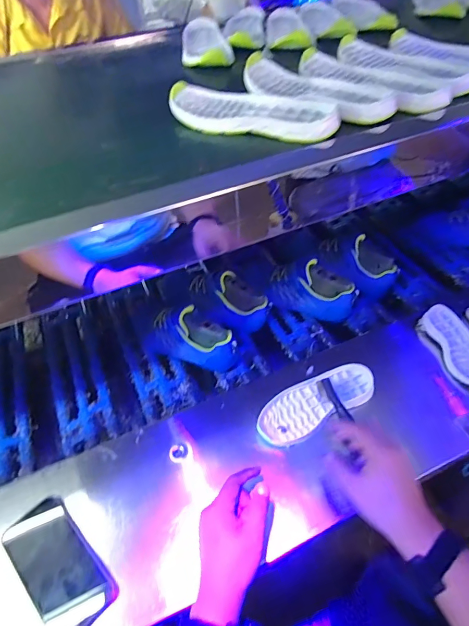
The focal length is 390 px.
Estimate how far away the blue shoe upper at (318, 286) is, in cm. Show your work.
Endpoints: (272, 274), (355, 301)
True span ≈ 17.4 cm
Span in pixels = √((355 − 272)² + (301 − 274)²) = 87 px
Distance from the camera = focal length × true span / span in pixels = 390 × 17.4 / 87 = 78.0 cm
